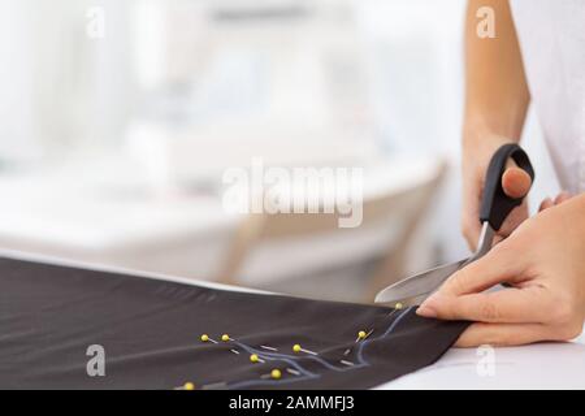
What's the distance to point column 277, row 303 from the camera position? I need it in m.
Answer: 1.23 metres
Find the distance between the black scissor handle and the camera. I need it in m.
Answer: 1.28 metres
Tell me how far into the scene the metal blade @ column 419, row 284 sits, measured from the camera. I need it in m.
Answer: 1.21 metres
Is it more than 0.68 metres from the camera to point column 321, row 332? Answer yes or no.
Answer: yes
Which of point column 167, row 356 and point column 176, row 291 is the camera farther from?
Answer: point column 176, row 291
